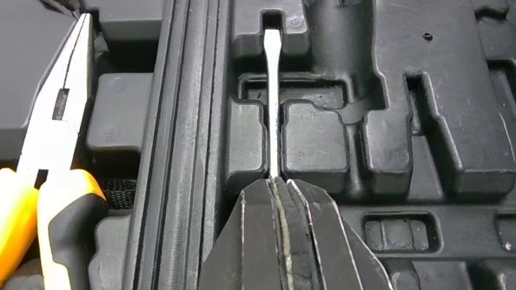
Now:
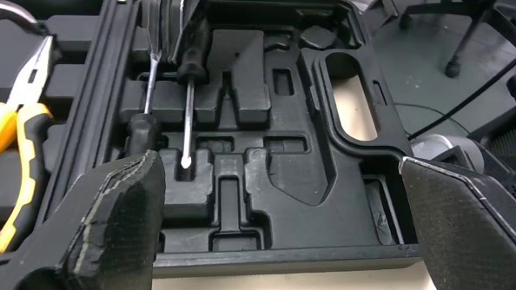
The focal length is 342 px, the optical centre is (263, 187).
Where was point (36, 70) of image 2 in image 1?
[66, 91]
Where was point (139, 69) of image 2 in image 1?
[243, 67]
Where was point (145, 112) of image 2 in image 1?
[273, 175]
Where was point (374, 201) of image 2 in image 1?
out of view
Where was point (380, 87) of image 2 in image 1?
out of view
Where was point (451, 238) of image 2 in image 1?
on the gripper
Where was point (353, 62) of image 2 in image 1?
out of view
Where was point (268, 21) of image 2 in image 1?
out of view
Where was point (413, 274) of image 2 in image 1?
out of view
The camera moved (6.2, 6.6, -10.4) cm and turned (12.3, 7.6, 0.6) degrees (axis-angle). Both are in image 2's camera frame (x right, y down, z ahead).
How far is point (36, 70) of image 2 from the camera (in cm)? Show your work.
Same point in image 1: (66, 91)
Lens distortion: small
With the camera's turn undone = (66, 91) rotated by (-12.3, -7.6, -0.6) degrees = (9, 164)
Parallax in y = 164 − 70 = 94 px
Pixels from centre = 164 − 187 = -23 px
Depth = (focal length × move down − pixels from centre × move ahead) / parallax = (342 × 6.6 − (-23) × (-10.4)) / 94 = (2257.2 − 239.2) / 94 = 2018 / 94 = 21.5 cm
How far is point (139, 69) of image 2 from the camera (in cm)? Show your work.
Same point in image 1: (243, 67)
Lens distortion: small
With the camera's turn undone = (243, 67) rotated by (-12.3, -7.6, -0.6) degrees = (198, 144)
Parallax in y = 144 − 69 = 75 px
Pixels from centre = 144 − 187 = -43 px
Depth = (focal length × move down − pixels from centre × move ahead) / parallax = (342 × 6.6 − (-43) × (-10.4)) / 75 = (2257.2 − 447.2) / 75 = 1810 / 75 = 24.1 cm
